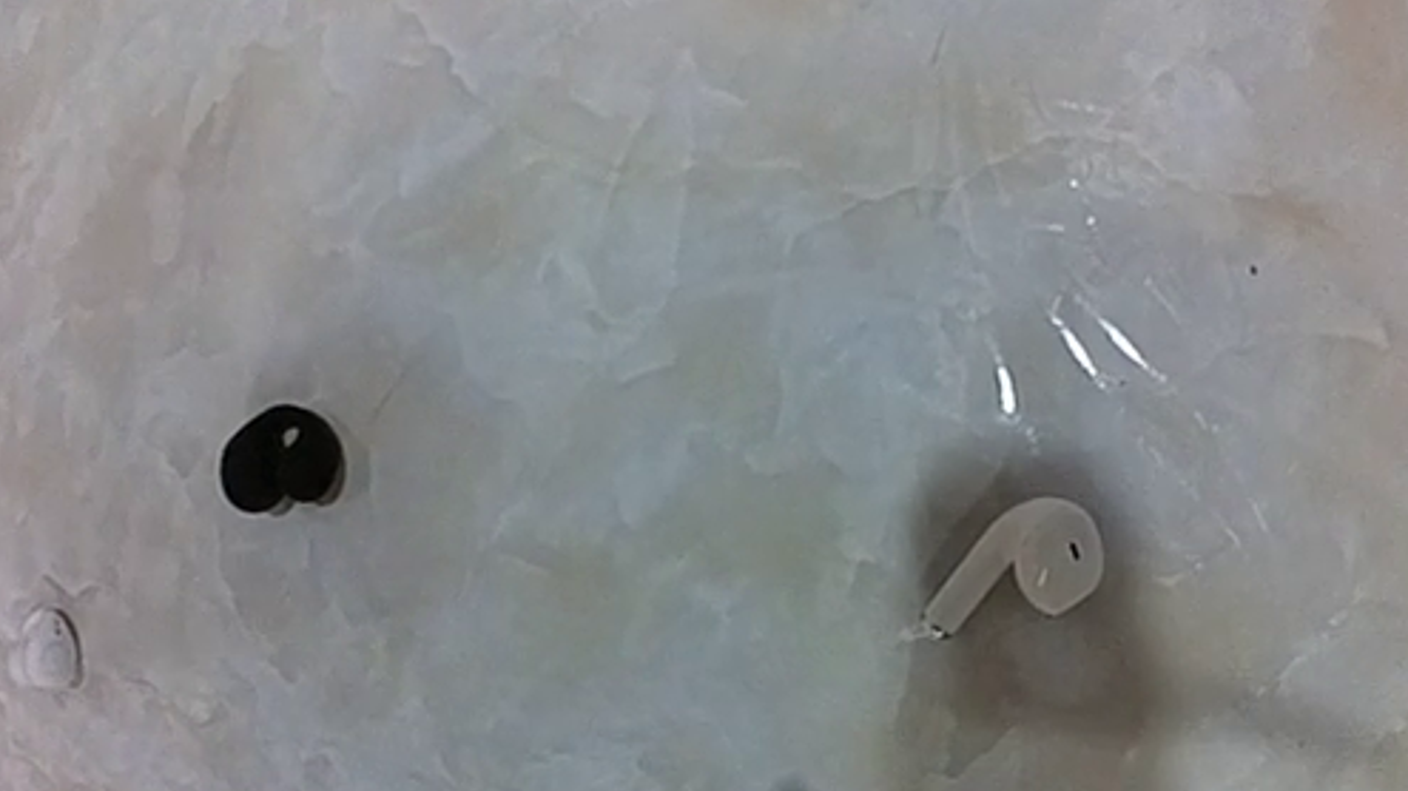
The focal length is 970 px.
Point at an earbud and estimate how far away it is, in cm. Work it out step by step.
Location: (1045, 539)
Opposite edges: (951, 574), (1103, 547)
Size in pixels = √((1103 − 951)² + (574 − 547)²) = 154 px
True size ≈ 2.5 cm
Depth = focal length × true size / size in pixels = 970 × 2.5 / 154 = 15.7 cm
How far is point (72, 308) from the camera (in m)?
0.21
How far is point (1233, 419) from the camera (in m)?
0.15
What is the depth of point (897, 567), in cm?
16.1
